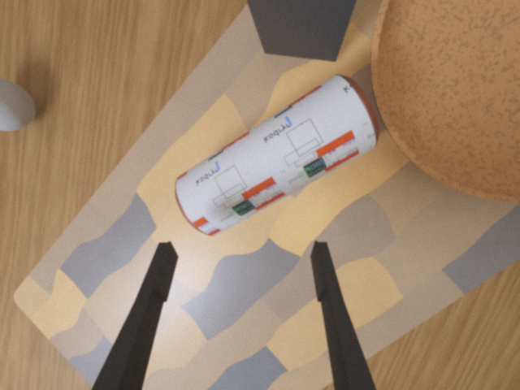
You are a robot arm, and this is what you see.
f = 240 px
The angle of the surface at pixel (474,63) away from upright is 90°.
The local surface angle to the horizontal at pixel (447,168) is 38°.
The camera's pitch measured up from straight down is 13°.
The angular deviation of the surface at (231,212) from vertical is 52°.
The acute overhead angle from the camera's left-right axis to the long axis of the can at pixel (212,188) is 31°.
